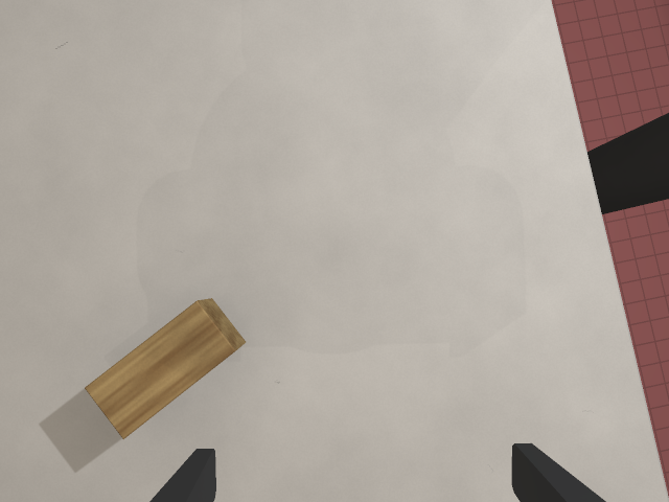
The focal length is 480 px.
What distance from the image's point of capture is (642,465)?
0.226m

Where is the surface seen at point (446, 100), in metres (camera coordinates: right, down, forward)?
(0.054, -0.073, 0.234)

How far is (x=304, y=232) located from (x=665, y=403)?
1218mm

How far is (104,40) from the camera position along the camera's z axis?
23.1 cm

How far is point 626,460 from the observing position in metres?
0.226

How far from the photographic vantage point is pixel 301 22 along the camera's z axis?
0.769ft

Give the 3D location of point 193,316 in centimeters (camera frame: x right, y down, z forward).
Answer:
(-5.7, 2.6, 19.5)

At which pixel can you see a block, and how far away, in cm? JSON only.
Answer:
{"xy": [164, 366], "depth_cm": 19.3}

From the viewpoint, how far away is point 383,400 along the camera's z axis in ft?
0.736

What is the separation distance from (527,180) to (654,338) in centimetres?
111.4

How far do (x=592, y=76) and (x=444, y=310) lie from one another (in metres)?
1.163

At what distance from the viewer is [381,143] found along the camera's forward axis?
232 mm

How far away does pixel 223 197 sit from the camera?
0.228 meters

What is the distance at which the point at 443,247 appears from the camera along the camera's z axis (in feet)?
0.754

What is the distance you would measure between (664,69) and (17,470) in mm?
1423
